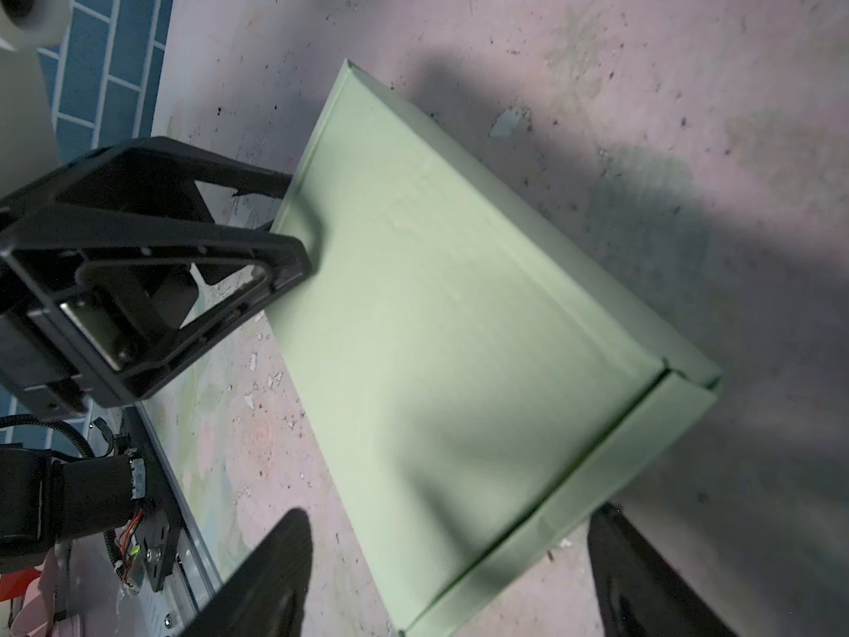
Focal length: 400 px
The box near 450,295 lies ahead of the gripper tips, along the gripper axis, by 3.6 cm.
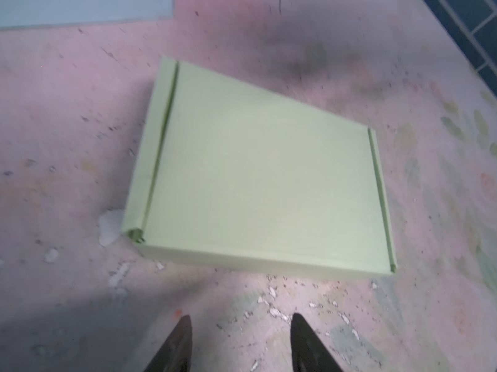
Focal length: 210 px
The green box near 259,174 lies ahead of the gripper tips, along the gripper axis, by 5.1 cm.
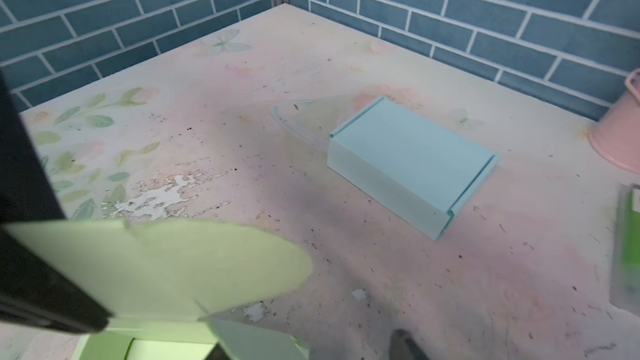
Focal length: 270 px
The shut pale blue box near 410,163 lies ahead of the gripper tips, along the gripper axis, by 20.5 cm.
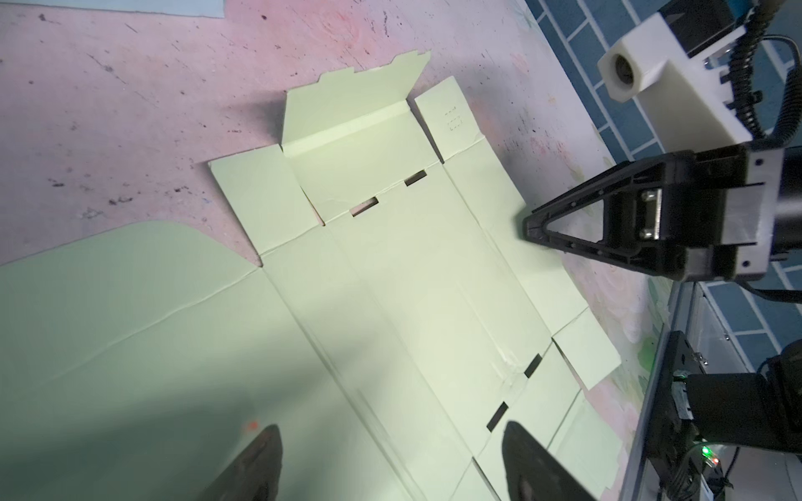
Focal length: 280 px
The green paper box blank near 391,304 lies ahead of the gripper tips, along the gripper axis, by 7.7 cm.
